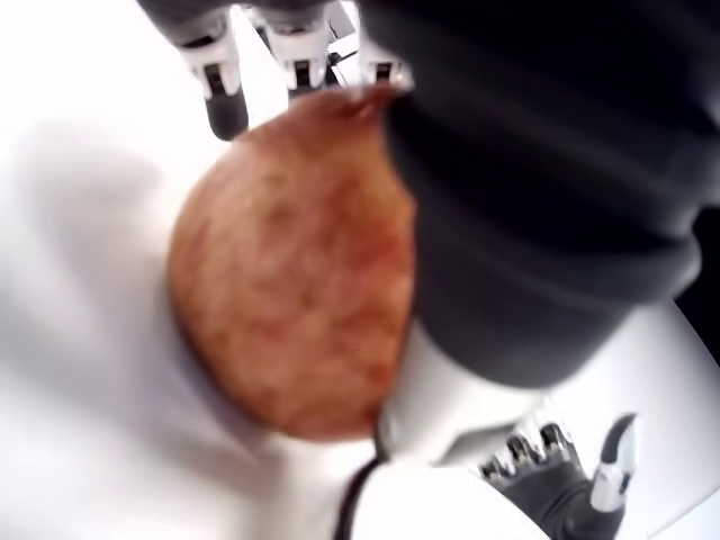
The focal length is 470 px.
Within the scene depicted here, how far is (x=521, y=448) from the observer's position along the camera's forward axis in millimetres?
237

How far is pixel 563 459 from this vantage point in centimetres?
21.2

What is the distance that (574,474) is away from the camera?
0.20 meters

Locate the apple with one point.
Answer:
(294, 305)

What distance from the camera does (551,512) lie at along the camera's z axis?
0.18 m
